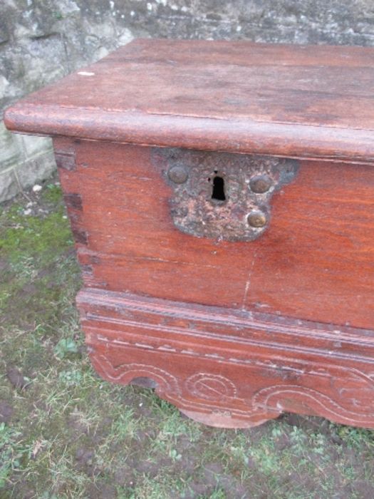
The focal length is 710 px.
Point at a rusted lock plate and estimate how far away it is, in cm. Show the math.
Location: (223, 190)
Opposite edges: (164, 179), (291, 180)
Size in the image = √((291 - 164)² + (180 - 179)²) = 127 px
Real size ≈ 12.5 cm
Depth = focal length · real size / size in the image = 710 · 12.5 / 127 = 69.9 cm
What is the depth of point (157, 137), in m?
0.643
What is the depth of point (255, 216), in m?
0.701
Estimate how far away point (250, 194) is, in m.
0.691
